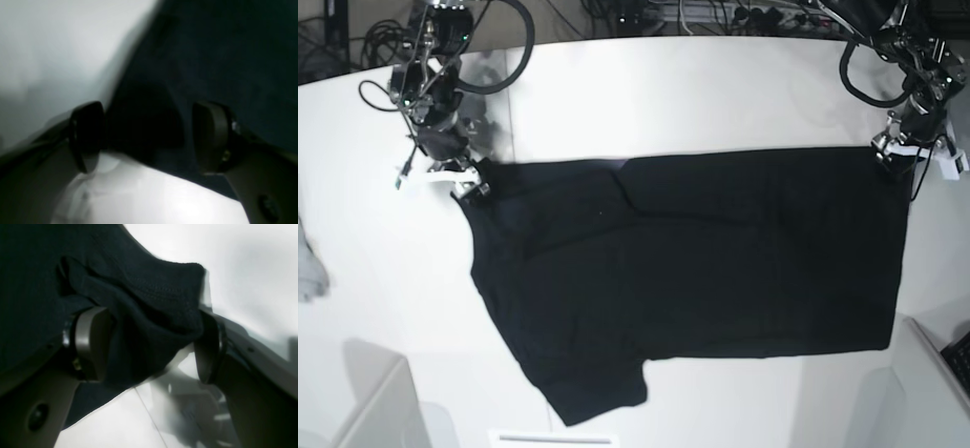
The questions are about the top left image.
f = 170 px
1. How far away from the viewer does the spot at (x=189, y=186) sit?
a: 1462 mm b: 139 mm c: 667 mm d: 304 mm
b
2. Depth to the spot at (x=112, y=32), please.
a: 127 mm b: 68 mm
a
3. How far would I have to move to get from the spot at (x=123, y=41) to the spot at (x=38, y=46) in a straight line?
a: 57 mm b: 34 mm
a
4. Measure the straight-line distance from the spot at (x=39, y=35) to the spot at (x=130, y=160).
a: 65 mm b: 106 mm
b
